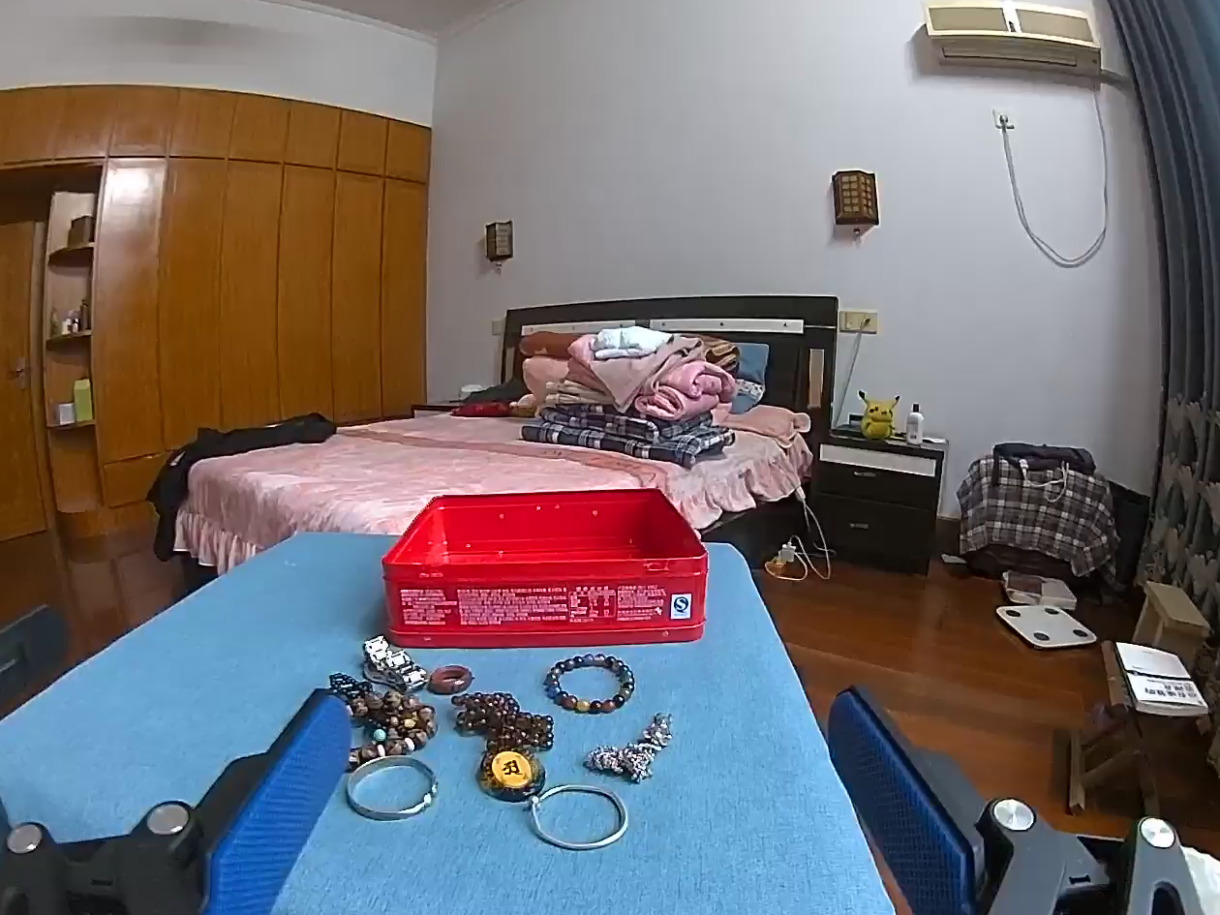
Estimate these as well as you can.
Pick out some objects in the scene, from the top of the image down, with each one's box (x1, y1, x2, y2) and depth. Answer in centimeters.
yellow Pikachu toy: [859, 390, 900, 440]; 199.3 cm
folded plaid blanket: [539, 404, 711, 442]; 170.5 cm
folded plaid blanket: [521, 415, 734, 469]; 159.0 cm
black nightstand: [808, 432, 945, 573]; 199.4 cm
red tin box: [383, 489, 708, 648]; 42.5 cm
white bathroom scale: [996, 605, 1097, 649]; 142.8 cm
reddish brown ring: [428, 665, 473, 695]; 38.7 cm
brown bead bracelet: [347, 690, 436, 770]; 31.5 cm
brown bead bracelet: [452, 693, 554, 752]; 32.4 cm
yellow round pendant: [490, 750, 534, 789]; 28.8 cm

